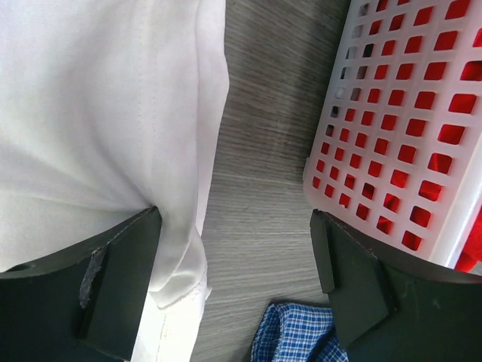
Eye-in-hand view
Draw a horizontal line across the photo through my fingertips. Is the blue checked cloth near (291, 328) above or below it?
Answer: below
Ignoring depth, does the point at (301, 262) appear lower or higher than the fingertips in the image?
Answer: lower
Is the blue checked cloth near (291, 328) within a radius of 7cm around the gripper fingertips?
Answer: nope
